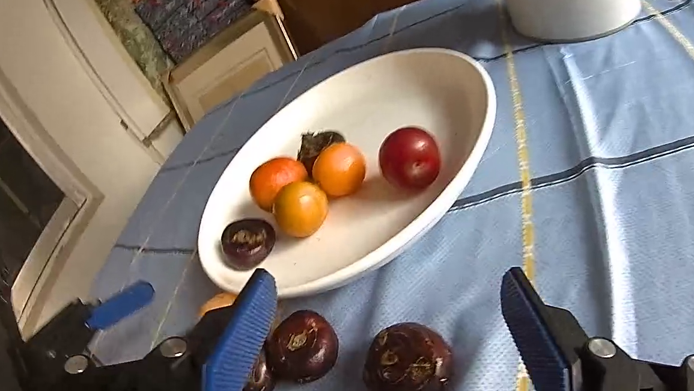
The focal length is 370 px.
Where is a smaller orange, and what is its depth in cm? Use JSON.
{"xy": [339, 167], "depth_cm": 25.1}
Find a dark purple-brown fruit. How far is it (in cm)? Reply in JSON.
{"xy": [409, 360], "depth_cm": 14.5}
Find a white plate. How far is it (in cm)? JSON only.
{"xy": [439, 91], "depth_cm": 30.1}
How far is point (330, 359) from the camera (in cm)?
17.4
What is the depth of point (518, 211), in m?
0.197
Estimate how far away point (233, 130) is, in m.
0.530
